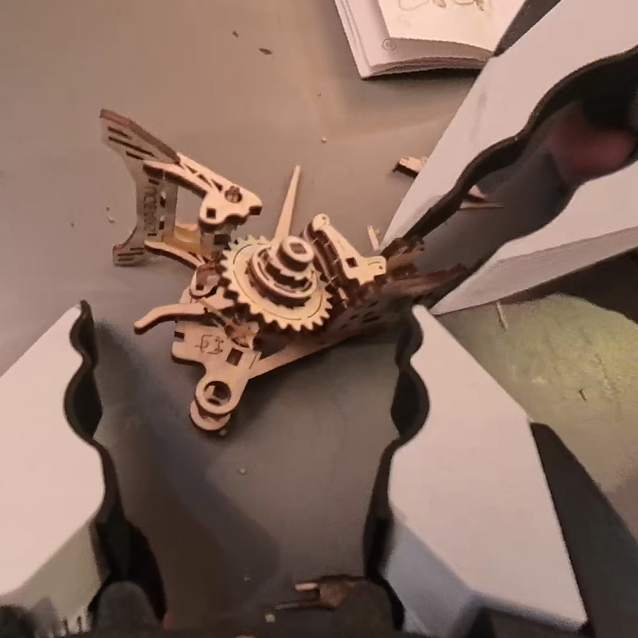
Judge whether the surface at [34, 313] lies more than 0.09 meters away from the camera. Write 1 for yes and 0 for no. 1
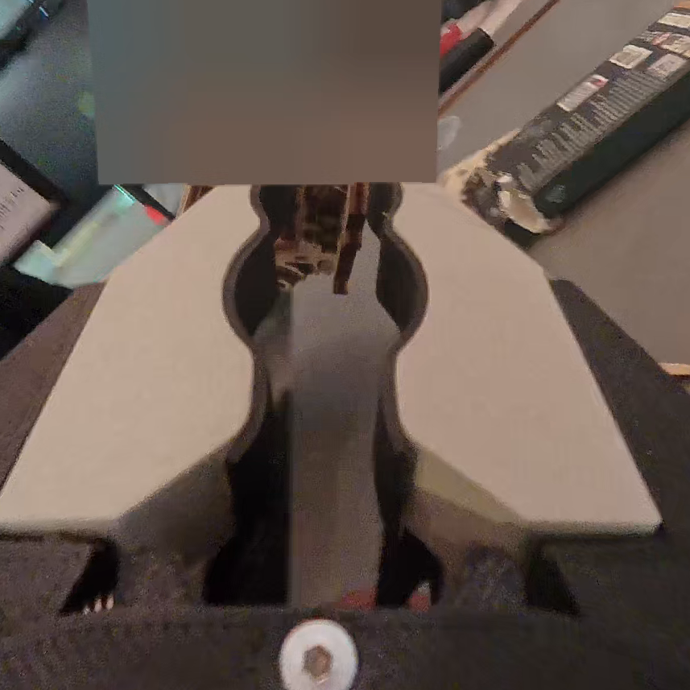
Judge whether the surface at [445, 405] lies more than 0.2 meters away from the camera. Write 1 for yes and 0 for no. 0
